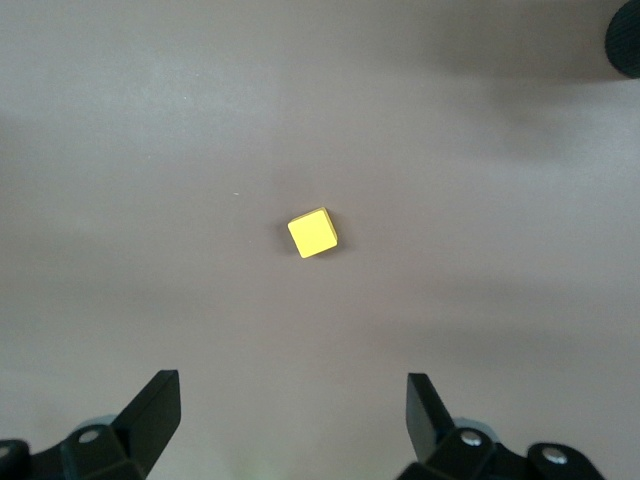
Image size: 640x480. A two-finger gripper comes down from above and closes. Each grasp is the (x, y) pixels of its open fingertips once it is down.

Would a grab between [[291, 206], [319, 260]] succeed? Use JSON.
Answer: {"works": true}

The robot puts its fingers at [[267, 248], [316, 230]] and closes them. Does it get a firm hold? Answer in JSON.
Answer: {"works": false, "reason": "finger_hits_object"}

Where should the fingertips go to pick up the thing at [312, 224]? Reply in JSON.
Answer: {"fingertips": [[290, 240], [339, 219]]}

